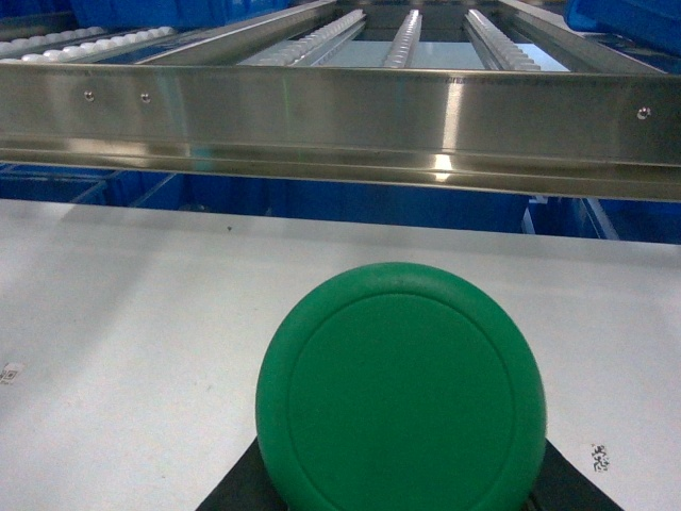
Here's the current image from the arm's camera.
Q1. Give me the range from the camera to the spot at pixel (x=402, y=475). [m]
A1. 0.063

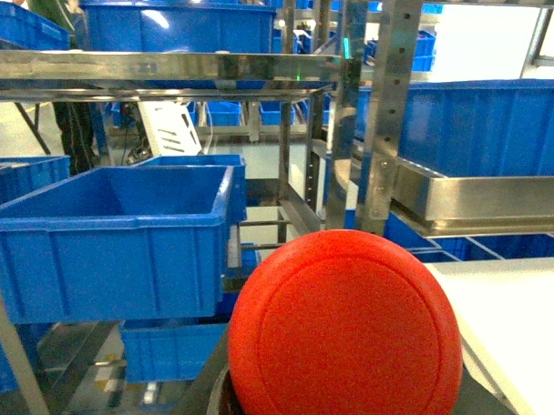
Q2. Give me the range from the camera to the spot at pixel (x=508, y=150). [m]
A2. 0.603

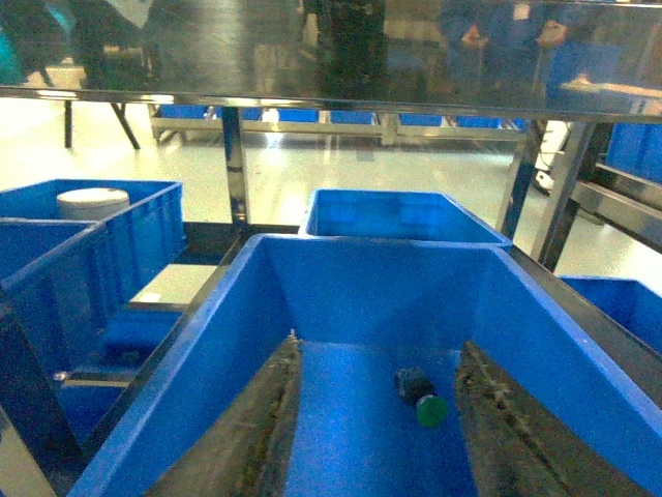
Q3. Give me the range from the camera to the green button at (x=431, y=413). [m]
A3. 0.476

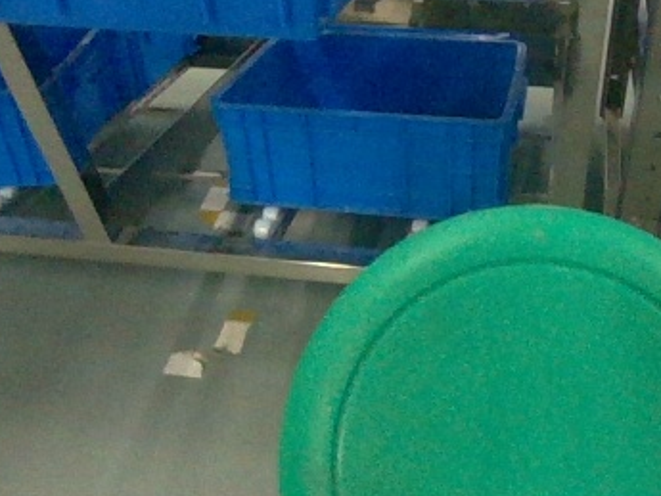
Q4. Give me the range from the camera to the green button at (x=543, y=443). [m]
A4. 0.065

